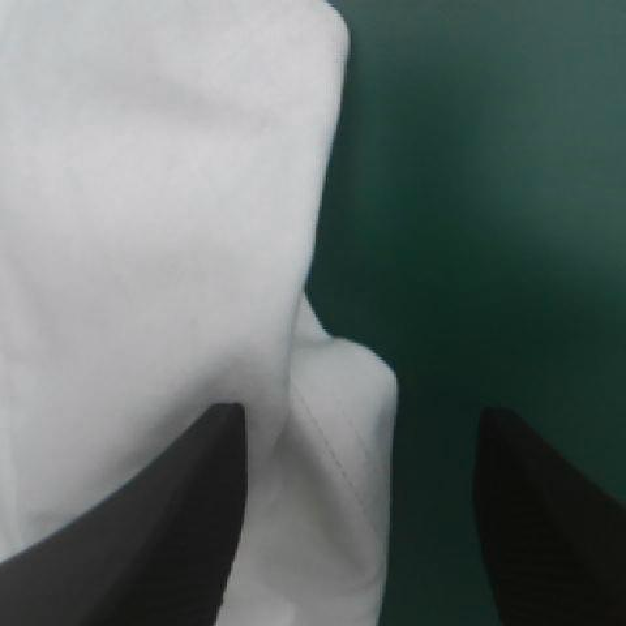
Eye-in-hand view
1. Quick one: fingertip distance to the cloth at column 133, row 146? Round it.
3 inches
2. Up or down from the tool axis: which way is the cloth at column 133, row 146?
up
